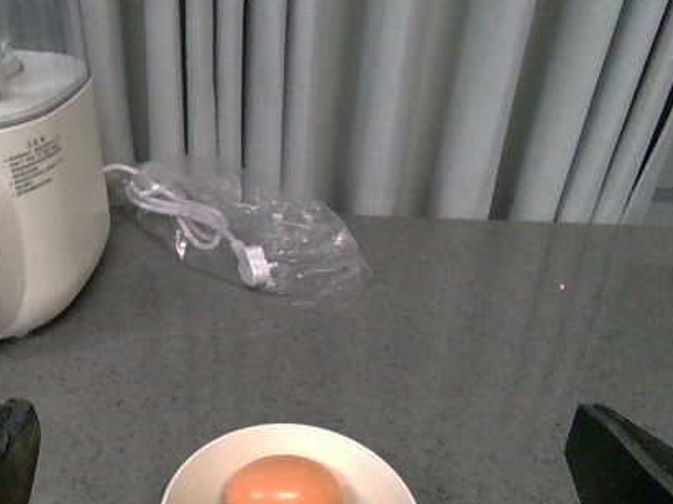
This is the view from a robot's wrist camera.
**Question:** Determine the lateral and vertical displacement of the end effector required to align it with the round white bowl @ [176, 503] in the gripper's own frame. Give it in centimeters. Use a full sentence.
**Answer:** To line the gripper up with the round white bowl @ [176, 503] in its own frame, it should move 3.8 cm left and 17.4 cm down.

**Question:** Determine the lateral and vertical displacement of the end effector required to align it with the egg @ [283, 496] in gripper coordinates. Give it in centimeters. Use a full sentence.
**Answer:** The sideways and vertical offset from the gripper's axis to the egg @ [283, 496] is 1.2 cm right and 17.5 cm down.

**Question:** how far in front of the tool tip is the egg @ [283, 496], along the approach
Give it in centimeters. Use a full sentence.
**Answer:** The egg @ [283, 496] lies ahead of the gripper tips, along the gripper axis, by 13.8 cm.

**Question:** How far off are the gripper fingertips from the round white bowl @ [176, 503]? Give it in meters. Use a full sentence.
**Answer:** The Euclidean distance from the gripper fingertips to the round white bowl @ [176, 503] is 0.223 m.

